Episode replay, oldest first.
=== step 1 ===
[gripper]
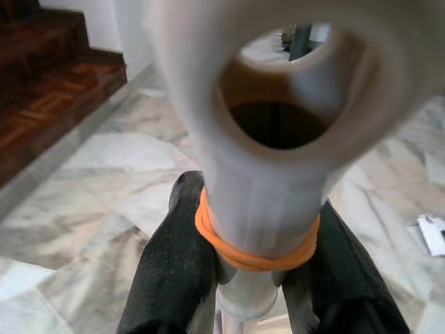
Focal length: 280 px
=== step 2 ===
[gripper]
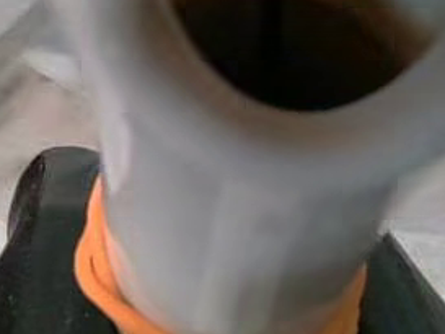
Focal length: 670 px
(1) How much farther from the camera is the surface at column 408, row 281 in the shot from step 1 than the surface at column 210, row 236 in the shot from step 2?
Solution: 32.1 inches
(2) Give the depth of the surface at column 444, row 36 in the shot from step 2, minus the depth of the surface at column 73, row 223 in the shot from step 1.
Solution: -35.5 inches
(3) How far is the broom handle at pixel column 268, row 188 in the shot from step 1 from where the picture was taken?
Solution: 2.2 inches
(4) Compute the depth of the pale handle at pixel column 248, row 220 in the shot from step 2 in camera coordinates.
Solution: 2.3 inches
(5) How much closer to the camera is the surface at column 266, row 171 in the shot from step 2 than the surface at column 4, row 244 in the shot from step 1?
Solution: 32.7 inches
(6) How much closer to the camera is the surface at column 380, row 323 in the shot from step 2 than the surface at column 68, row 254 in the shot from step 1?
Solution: 31.8 inches
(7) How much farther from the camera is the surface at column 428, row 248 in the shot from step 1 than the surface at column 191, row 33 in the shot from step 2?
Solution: 35.6 inches
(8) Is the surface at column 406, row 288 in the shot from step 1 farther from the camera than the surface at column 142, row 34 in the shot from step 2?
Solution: yes
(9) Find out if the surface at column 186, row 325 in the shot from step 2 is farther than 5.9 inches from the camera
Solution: no
